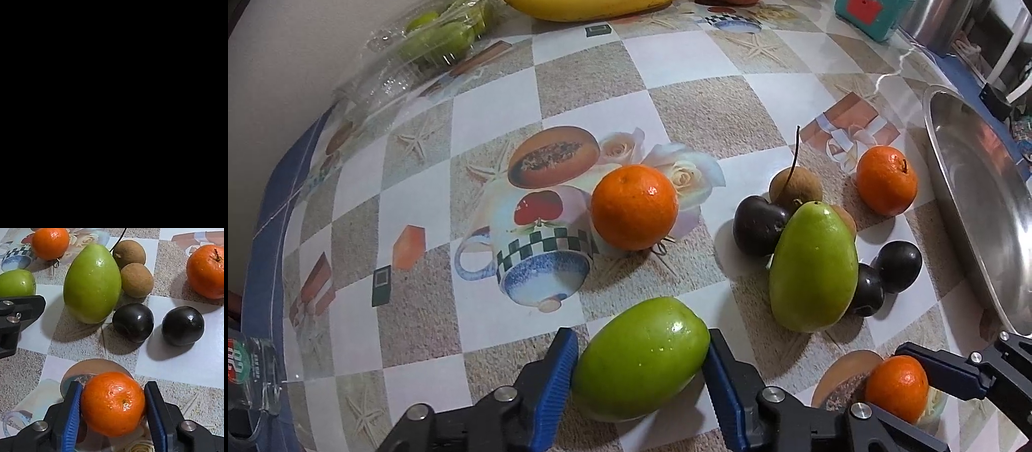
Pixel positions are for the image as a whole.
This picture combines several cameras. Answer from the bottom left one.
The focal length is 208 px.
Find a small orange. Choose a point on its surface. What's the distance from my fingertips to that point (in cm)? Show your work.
Where the fingertips would meet: at (112, 391), depth ~ 12.9 cm
Small orange: at (112, 404), depth ~ 10.0 cm
Forward = object depth - fingertip depth = 10.0 - 12.9 = -2.9 cm
Right of the fingertips ~ 0.0 cm
Down from the fingertips ~ -0.1 cm
Straight-line distance = sqrt(forward**2 + right**2 + down**2) = sqrt((-2.9)**2 + 0.0**2 + (-0.1)**2) = 2.9 cm
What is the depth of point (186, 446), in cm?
6.8
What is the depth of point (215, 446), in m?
0.067
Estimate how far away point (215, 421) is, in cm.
11.2
